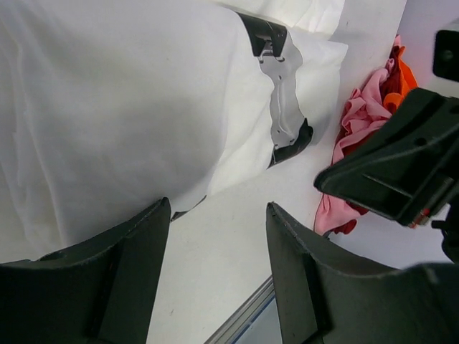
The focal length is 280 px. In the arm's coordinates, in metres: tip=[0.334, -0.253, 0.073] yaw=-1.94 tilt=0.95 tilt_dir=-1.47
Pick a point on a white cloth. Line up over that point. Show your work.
White cloth: at (134, 102)
Spot straight below the gripper: (181, 189)
Error right in the image ≈ -0.024 m
Error up in the image ≈ 0.057 m
Image right, in the arm's axes = (cos(yaw), sin(yaw)) = (cos(-1.94), sin(-1.94)) = (-0.361, -0.933)
Image up, in the arm's axes = (-sin(yaw), cos(yaw)) = (0.933, -0.361)
Move = error right × image right + error up × image up = -0.024 × (-0.361, -0.933) + 0.057 × (0.933, -0.361) = (0.062, 0.002) m
Target = tip + move = (0.334, -0.253) + (0.062, 0.002) = (0.396, -0.251) m
Distance to move = √(0.062² + 0.002²) = 0.062 m
Lined up to begin with (within 0.02 m)? 0.062 ≥ 0.02, so no
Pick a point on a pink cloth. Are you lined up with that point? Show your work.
Pink cloth: at (366, 114)
Spot straight below the gripper: (181, 189)
Error right in the image ≈ 0.392 m
Error up in the image ≈ -0.043 m (measured parallel to the ground, though from here the point appears above the landing spot)
Image right, in the arm's axes = (cos(yaw), sin(yaw)) = (cos(-1.94), sin(-1.94)) = (-0.361, -0.933)
Image up, in the arm's axes = (-sin(yaw), cos(yaw)) = (0.933, -0.361)
Move = error right × image right + error up × image up = 0.392 × (-0.361, -0.933) + (-0.043) × (0.933, -0.361) = (-0.182, -0.350) m
Target = tip + move = (0.334, -0.253) + (-0.182, -0.350) = (0.152, -0.603) m
Distance to move = √((-0.182)² + (-0.350)²) = 0.394 m
Lined up (within 0.02 m)? 0.394 ≥ 0.02, so no
